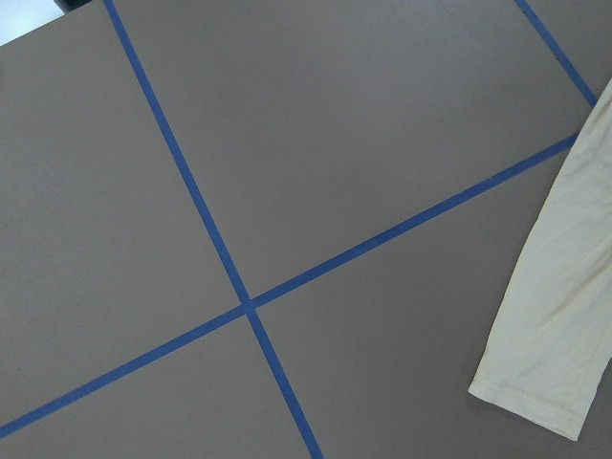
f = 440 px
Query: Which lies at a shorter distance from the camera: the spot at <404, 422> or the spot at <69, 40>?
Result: The spot at <404, 422>.
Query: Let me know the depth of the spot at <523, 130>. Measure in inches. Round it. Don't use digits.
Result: Eighteen inches.
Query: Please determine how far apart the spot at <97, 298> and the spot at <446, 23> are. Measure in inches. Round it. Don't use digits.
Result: Eighteen inches.
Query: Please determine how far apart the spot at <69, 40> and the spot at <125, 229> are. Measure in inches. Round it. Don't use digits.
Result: Nine inches.
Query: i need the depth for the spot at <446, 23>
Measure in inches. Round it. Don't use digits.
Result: Nineteen inches.
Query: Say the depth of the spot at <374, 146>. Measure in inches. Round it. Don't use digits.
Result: Eighteen inches.
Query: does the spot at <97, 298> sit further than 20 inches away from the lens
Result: Nope.
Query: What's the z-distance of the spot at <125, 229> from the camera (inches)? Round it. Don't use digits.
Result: Eighteen inches.
